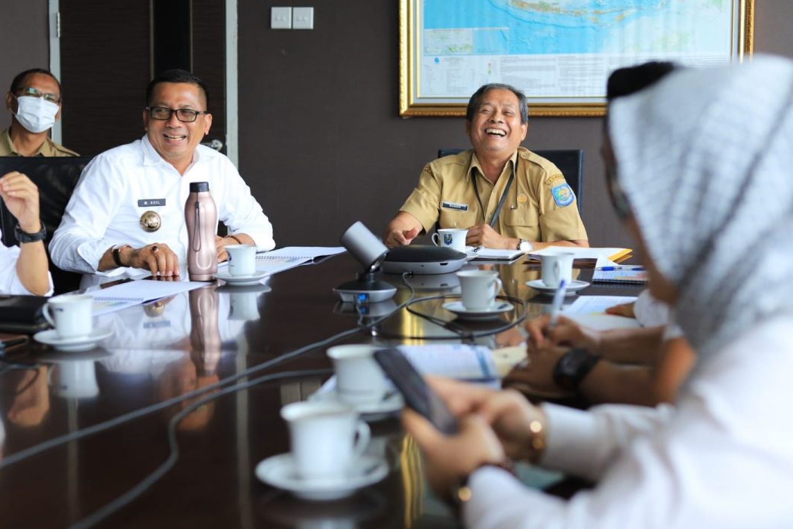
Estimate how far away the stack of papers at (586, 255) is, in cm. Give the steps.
Edge pixels: (526, 254), (631, 256)
Physical size ≈ 32.2 cm
Size in pixels = sqrt((631 - 526)^2 + (256 - 254)^2) = 105 px
Focal length ≈ 890 px
Distance from the camera = focal length * physical size / size in pixels = 890 * 32.2 / 105 = 272.9 cm
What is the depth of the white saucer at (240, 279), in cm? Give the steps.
Edge pixels: (215, 277), (270, 275)
Physical size ≈ 13.8 cm
Size in pixels = sqrt((270 - 215)^2 + (277 - 275)^2) = 55 px
Distance from the camera = focal length * physical size / size in pixels = 890 * 13.8 / 55 = 223.3 cm
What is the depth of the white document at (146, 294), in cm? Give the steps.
Edge pixels: (94, 308), (205, 283)
Physical size ≈ 26.6 cm
Size in pixels = sqrt((205 - 94)^2 + (308 - 283)^2) = 114 px
Distance from the camera = focal length * physical size / size in pixels = 890 * 26.6 / 114 = 207.7 cm
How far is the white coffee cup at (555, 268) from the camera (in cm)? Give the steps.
Edge pixels: (556, 252), (556, 288)
Physical size ≈ 8.3 cm
Size in pixels = 288 - 252 = 36 px
Distance from the camera = focal length * physical size / size in pixels = 890 * 8.3 / 36 = 205.2 cm
